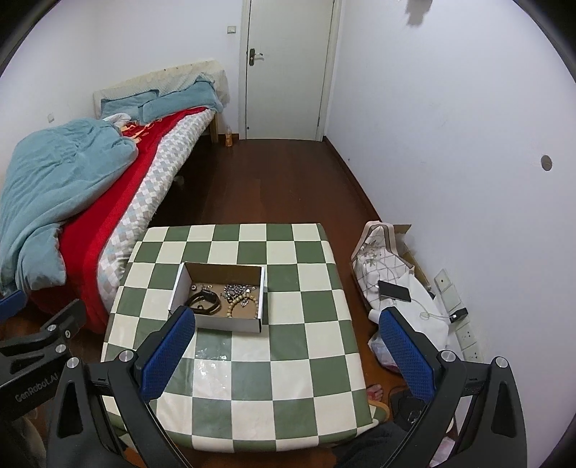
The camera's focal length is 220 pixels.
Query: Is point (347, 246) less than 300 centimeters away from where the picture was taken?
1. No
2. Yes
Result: 2
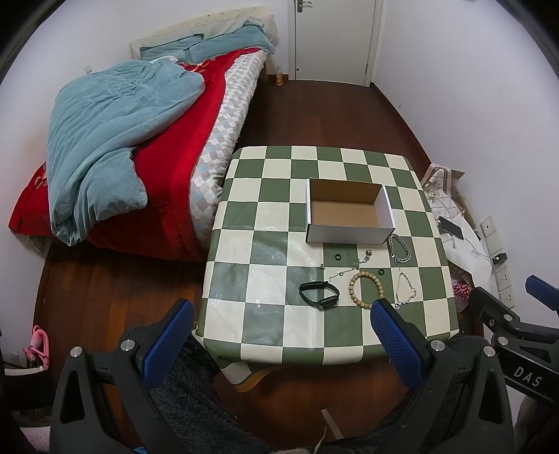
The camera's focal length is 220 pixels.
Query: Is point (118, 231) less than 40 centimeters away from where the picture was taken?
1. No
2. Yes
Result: 1
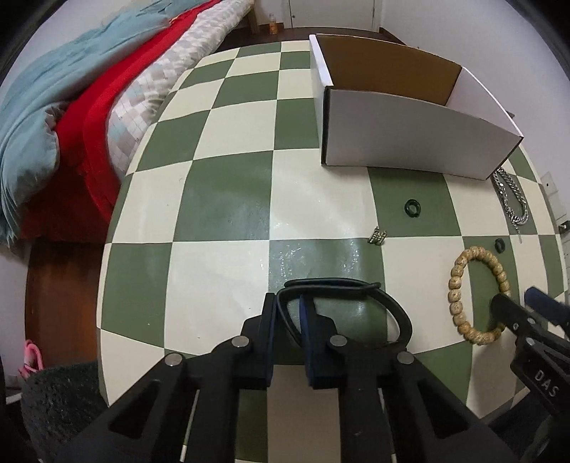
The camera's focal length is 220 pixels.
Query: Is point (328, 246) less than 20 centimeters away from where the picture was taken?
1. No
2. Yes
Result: 2
